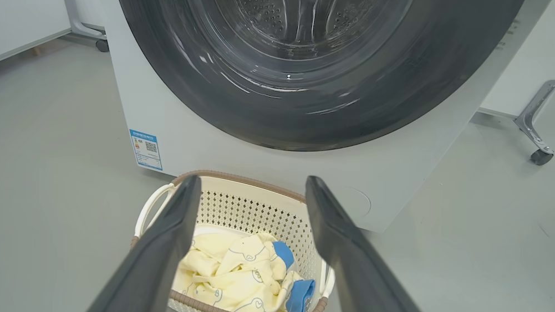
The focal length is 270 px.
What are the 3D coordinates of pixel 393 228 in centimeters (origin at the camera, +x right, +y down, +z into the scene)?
(26.0, 16.4, 65.1)

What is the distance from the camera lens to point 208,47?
15.89 inches

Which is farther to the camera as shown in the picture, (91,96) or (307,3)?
(91,96)

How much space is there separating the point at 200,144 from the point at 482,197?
0.763 metres

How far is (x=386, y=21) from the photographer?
1.145 ft

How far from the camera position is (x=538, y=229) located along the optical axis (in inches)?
28.81

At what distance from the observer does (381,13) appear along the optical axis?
346 millimetres

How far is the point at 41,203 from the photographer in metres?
0.530

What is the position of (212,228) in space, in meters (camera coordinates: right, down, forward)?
(-0.131, 0.145, 0.542)

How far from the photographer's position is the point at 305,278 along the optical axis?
45.4cm

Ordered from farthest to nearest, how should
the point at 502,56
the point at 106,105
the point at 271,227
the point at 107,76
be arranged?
the point at 107,76
the point at 106,105
the point at 271,227
the point at 502,56

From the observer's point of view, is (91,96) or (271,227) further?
(91,96)

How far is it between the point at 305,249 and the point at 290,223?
5.1 cm

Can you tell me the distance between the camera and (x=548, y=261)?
25.91 inches

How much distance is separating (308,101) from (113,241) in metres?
0.443

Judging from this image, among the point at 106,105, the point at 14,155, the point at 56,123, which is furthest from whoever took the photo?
the point at 106,105

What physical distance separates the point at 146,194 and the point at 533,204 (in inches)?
40.09

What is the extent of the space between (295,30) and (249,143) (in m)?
0.208

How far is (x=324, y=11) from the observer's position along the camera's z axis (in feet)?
1.219

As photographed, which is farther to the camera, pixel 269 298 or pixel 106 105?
pixel 106 105

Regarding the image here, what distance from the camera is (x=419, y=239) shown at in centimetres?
64.4

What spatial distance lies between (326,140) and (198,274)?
28.1 centimetres

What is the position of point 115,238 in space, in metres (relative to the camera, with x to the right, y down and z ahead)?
(-0.313, 0.161, 0.506)
